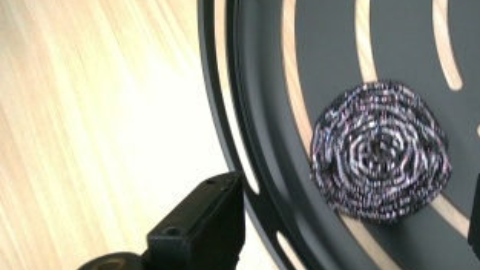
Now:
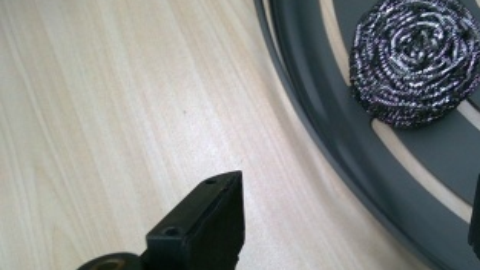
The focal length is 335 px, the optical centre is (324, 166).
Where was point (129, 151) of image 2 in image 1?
[86, 224]
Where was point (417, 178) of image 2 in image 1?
[381, 266]
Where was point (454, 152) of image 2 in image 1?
[419, 240]
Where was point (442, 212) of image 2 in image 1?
out of view
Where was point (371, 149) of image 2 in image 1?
[335, 234]
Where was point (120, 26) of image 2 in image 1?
[73, 88]
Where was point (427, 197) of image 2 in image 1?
out of view
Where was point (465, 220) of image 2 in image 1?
out of view
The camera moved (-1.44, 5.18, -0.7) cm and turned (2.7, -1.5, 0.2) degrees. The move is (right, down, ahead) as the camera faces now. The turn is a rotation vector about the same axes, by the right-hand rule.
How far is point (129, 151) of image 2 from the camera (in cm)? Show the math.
Match in image 1: (86, 224)
Lens distortion: small
Corrected for the turn = (86, 224) rotated by (-2.7, 1.5, -0.2) degrees = (97, 240)
Disparity in y = 240 - 151 = 89 px
Pixels from centre = 240 - 166 = 74 px
Depth = (focal length × move down - pixels from centre × move ahead) / disparity = (335 × 5.18 - 74 × (-0.7)) / 89 = (1735.3 - (-51.8)) / 89 = 1787.1 / 89 = 20.1 cm
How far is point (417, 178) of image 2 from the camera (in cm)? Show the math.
Match in image 1: (381, 266)
Lens distortion: small
Corrected for the turn = (381, 266) rotated by (-2.7, 1.5, -0.2) degrees = (391, 284)
Disparity in y = 284 - 178 = 106 px
Pixels from centre = 284 - 166 = 118 px
Depth = (focal length × move down - pixels from centre × move ahead) / disparity = (335 × 5.18 - 118 × (-0.7)) / 106 = (1735.3 - (-82.6)) / 106 = 1817.9 / 106 = 17.2 cm
